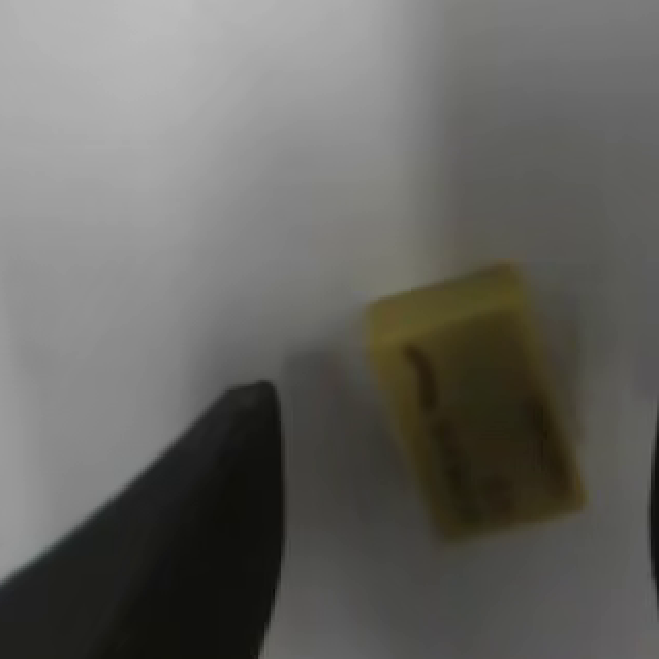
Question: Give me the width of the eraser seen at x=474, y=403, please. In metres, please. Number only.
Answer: 0.022

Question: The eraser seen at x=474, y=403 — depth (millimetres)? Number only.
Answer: 128

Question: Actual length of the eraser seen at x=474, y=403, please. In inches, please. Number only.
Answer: 1.3

